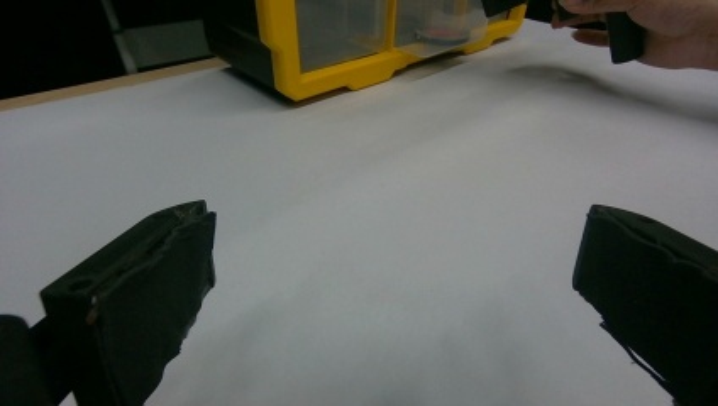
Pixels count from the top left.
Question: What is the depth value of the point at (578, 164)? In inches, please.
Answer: About 10.3 inches.

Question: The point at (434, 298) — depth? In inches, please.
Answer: About 6.6 inches.

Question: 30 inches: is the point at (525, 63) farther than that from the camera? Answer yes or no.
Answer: No.

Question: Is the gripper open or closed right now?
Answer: The gripper is open.

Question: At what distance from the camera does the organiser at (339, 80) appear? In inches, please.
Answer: About 13.3 inches.

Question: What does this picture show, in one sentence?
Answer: It shows a white tabletop seen between two dark gripper fingers, with a yellow and black case with clear panels at the back and a hand holding something dark at the top right.

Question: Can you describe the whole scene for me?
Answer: Two dark, rough-edged gripper fingers reach in from the left and right over a white surface that is mostly bare. Behind them stands a yellow-framed case with see-through panels, and a person's hand holds a dark object in the top right corner. The background at the top left is dark.

